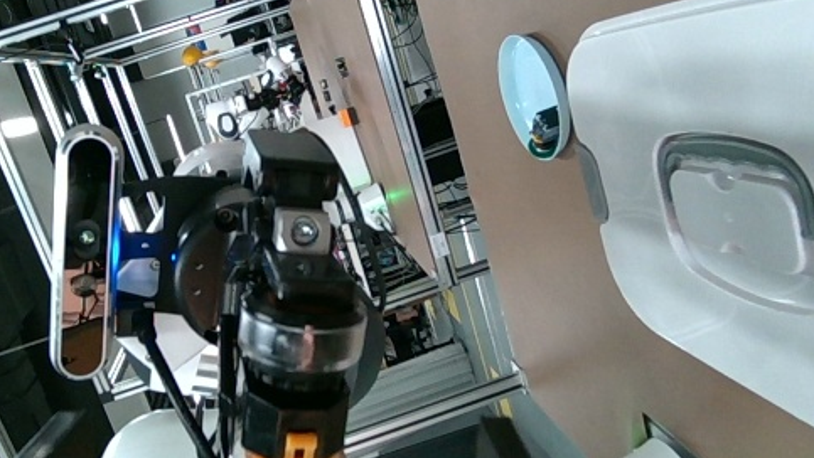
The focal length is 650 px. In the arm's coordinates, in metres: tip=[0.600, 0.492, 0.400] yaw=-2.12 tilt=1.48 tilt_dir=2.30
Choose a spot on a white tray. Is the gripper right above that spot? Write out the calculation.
White tray: pixel (735, 207)
Where the gripper would land: right of the picture
Offset right in the picture ~ -0.007 m
Offset up in the picture ~ -0.178 m
Picture right, in the arm's axes = (cos(yaw), sin(yaw)) = (cos(-2.12), sin(-2.12)) = (-0.522, -0.853)
Picture up, in the arm's axes = (-sin(yaw), cos(yaw)) = (0.853, -0.522)
Move = offset right * picture right + offset up * picture up = -0.007 * (-0.522, -0.853) + (-0.178) * (0.853, -0.522) = (-0.148, 0.099) m
New position = tip + move = (0.600, 0.492) + (-0.148, 0.099) = (0.452, 0.591) m
Length of the move = sqrt((-0.148)**2 + 0.099**2) = 0.178 m
Lined up (within 0.02 m)? 0.178 >= 0.02, so no
